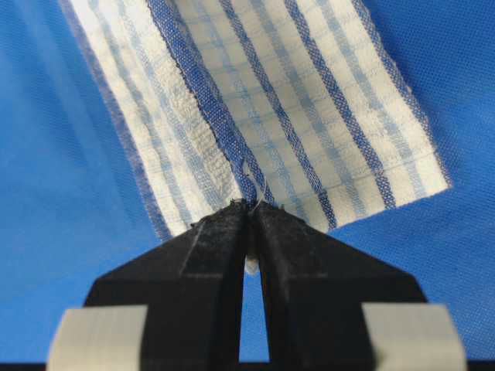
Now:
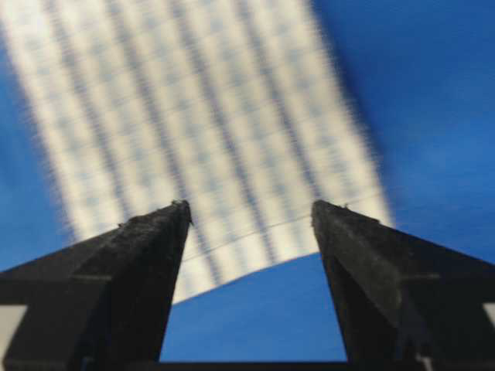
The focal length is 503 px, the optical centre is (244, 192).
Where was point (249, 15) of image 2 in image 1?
out of view
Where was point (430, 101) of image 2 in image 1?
[483, 62]
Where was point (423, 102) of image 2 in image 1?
[475, 63]
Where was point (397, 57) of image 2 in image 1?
[447, 19]
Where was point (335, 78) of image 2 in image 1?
[383, 44]
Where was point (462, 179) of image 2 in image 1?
out of view
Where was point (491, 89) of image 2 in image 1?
out of view
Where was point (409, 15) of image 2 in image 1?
out of view
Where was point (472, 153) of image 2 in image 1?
out of view
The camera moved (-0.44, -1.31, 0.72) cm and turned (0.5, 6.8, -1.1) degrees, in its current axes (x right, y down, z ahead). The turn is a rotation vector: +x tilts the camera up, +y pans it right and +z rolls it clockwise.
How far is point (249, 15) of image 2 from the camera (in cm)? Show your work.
Same point in image 1: out of view, so can't triangulate
Depth: about 23.2 cm
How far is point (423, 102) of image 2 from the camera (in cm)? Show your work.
Same point in image 1: (475, 63)
Lens distortion: small
Without the rotation = (475, 63) rotated by (-0.5, -6.8, 1.1) degrees = (408, 77)
Disparity in y = 77 - 102 = -25 px
Pixels from centre = 77 - 192 = -115 px
Depth = (focal length * move down - pixels from centre * move ahead) / disparity = (503 * (-1.31) - (-115) * 0.72) / (-25) = (-658.93 - (-82.8)) / (-25) = -576.13 / (-25) = 23.0 cm
